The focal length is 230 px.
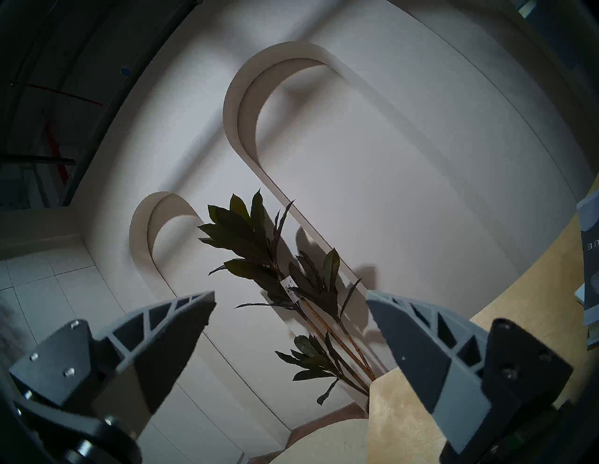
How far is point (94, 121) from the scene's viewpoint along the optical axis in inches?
113.99

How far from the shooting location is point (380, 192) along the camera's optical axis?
1343 millimetres

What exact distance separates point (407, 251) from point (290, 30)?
4.978 ft

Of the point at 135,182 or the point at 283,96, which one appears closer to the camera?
the point at 283,96

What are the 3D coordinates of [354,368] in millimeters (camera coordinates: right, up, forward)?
(370, -842, 1305)

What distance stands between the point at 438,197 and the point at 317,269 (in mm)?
816

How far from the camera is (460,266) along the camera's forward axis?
1.246 meters

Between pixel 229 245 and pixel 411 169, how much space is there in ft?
3.611

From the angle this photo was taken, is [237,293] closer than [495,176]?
No

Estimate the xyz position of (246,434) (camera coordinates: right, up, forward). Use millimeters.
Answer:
(-397, -1704, 1637)

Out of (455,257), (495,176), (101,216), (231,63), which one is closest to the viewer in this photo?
(495,176)

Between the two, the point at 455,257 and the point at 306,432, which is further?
the point at 306,432

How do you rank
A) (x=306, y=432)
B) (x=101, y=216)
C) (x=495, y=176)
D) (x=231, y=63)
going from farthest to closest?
(x=101, y=216) → (x=306, y=432) → (x=231, y=63) → (x=495, y=176)

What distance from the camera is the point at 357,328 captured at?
126.5 centimetres

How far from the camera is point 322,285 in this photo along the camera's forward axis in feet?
3.966

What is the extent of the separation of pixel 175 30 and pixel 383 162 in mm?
1854

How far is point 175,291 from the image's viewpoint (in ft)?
6.147

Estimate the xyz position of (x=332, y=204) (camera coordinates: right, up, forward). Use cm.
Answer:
(24.4, 16.9, 143.5)

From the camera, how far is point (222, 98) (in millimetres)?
1373

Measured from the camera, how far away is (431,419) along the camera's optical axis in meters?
0.275

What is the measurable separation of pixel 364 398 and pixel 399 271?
0.846 meters

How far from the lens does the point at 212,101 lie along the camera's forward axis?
139.6 cm

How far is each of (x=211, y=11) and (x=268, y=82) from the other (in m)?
0.725
